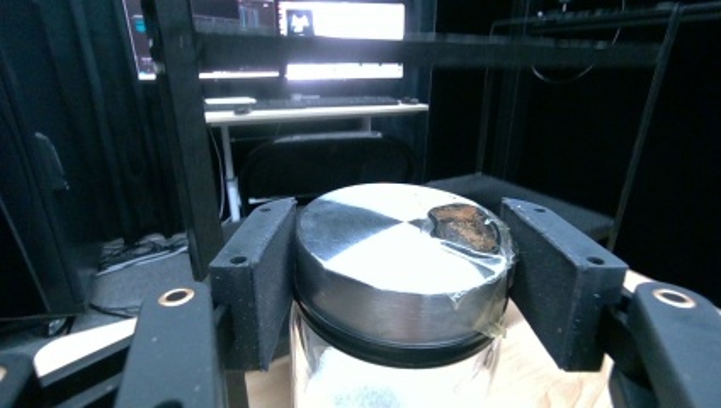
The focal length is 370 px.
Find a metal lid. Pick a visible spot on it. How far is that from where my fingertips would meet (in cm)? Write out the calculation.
Where the fingertips would meet: pixel (392, 228), depth: about 11.4 cm
Metal lid: pixel (407, 249), depth: about 8.2 cm
Forward = object depth - fingertip depth = 8.2 - 11.4 = -3.2 cm
Right of the fingertips: about 0.1 cm
Down from the fingertips: about 0.2 cm
Total distance = sqrt(forward^2 + right^2 + down^2) = sqrt((-3.2)^2 + 0.1^2 + 0.2^2) = 3.2 cm
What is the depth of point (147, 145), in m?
2.03
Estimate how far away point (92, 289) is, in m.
1.73
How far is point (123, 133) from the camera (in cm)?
196.8
